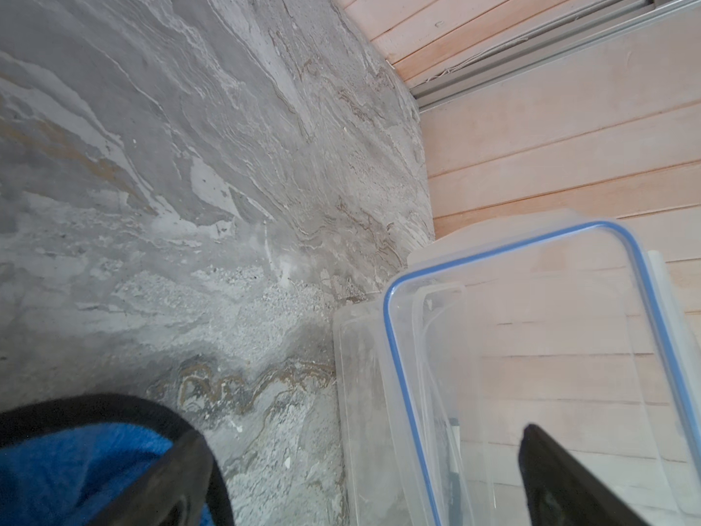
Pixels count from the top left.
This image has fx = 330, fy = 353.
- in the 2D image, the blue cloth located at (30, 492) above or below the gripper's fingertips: Below
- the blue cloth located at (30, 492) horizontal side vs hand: Left
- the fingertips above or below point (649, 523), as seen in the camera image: Above
